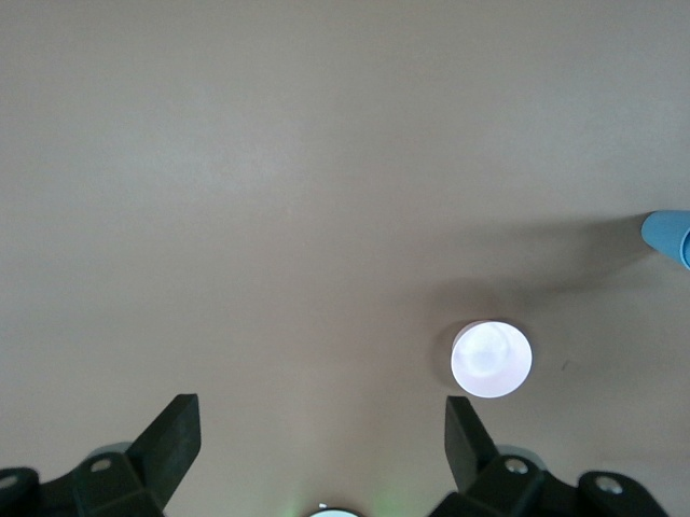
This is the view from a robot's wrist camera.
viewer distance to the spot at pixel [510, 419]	68.0 cm
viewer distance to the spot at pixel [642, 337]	65.0 cm
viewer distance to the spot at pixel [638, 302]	64.0 cm
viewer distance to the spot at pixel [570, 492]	10.1 cm
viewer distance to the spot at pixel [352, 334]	65.9 cm
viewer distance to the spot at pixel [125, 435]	70.0 cm
